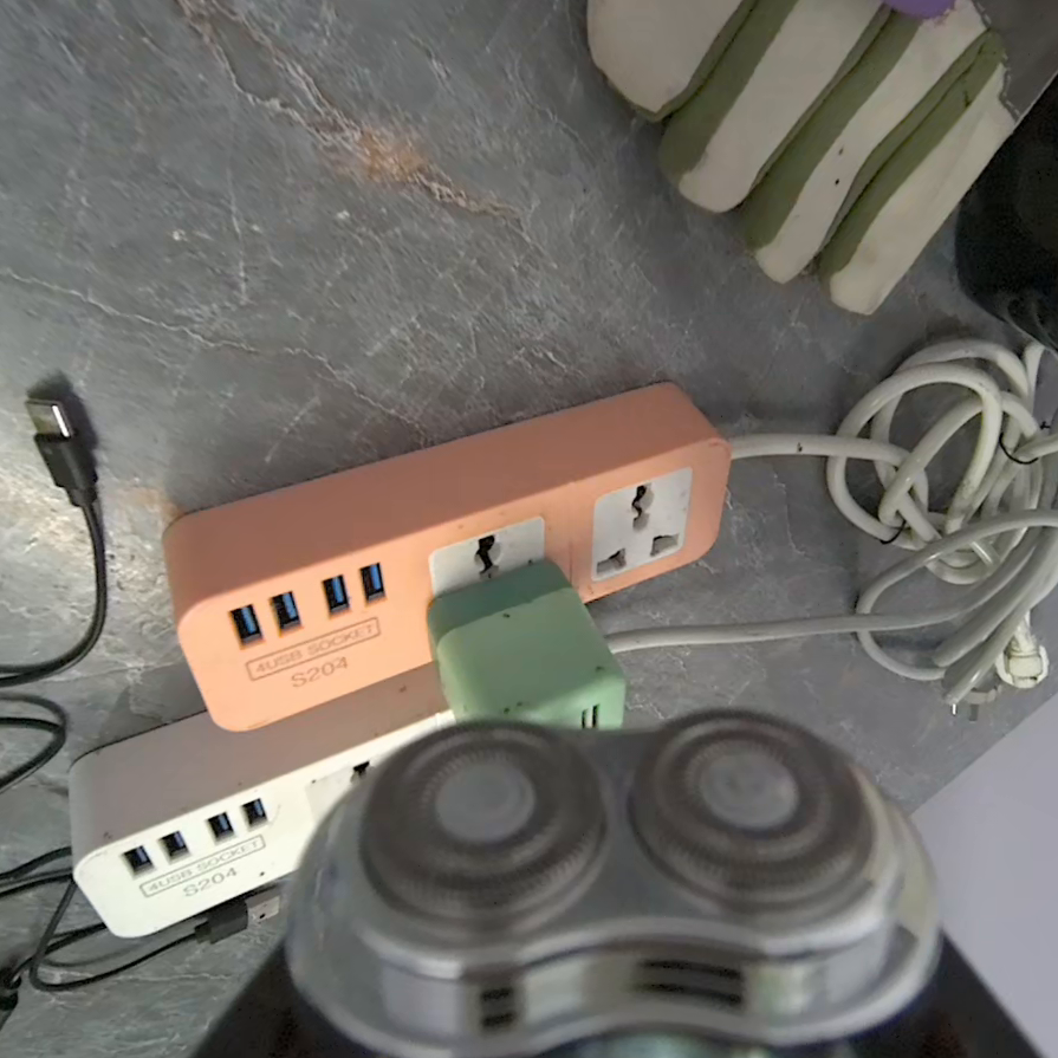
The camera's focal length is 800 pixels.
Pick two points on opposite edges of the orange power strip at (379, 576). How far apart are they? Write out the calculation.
True size ≈ 15.5 cm
Endpoints: (179, 632), (726, 482)
Apparent size = √((726 - 179)² + (632 - 482)²) = 567 px
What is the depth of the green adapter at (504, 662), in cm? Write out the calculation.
True size ≈ 4.3 cm
Endpoints: (440, 678), (603, 638)
Apparent size = √((603 - 440)² + (678 - 638)²) = 168 px
Depth = focal length × true size / apparent size = 800 × 4.3 / 168 = 20.5 cm
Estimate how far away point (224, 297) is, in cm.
17.9
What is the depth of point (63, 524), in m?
0.19
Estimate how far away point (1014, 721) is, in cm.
66.5
